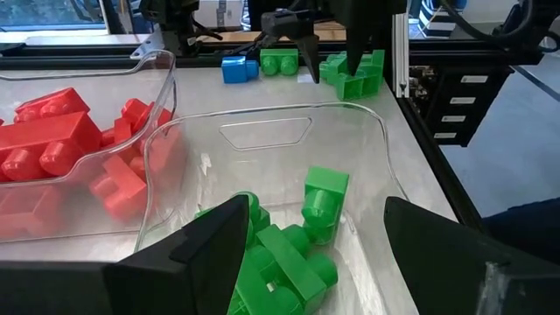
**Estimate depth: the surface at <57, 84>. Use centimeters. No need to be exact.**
48

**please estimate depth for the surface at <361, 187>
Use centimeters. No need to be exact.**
30

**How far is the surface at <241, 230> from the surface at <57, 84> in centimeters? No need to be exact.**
55

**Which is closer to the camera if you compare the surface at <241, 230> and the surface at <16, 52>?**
surface at <241, 230>

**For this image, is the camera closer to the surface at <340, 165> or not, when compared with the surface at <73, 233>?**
no

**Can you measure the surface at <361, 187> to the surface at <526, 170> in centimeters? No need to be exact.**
150

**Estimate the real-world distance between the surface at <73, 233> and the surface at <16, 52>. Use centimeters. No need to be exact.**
50

